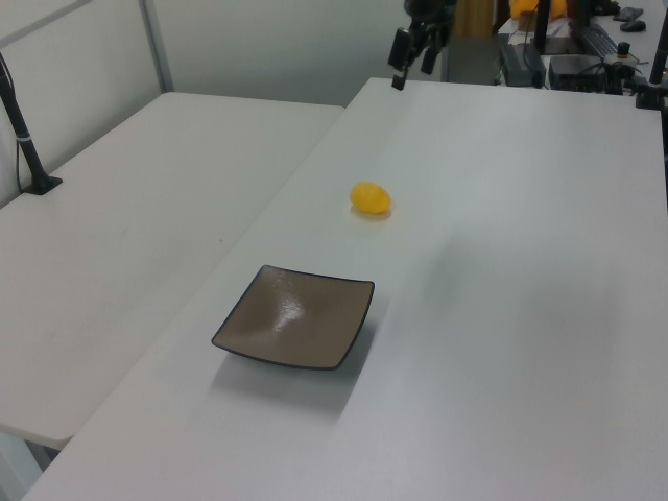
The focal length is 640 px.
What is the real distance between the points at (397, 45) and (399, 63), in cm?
2.8
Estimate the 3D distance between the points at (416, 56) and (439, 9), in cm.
8.1
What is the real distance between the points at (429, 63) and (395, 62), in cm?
12.0
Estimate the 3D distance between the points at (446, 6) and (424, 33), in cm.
5.6
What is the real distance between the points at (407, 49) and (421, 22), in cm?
4.7
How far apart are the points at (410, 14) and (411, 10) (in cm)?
0.6
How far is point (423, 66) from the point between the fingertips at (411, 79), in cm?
4.6
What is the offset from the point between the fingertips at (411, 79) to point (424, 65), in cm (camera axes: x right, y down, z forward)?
2.5, -3.2, 2.2
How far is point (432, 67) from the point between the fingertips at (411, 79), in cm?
4.8
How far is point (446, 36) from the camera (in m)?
1.093
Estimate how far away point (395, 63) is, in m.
1.027
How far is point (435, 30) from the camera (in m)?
1.046
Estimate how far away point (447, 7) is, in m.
0.988
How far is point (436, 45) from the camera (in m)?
1.075
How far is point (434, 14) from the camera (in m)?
0.990
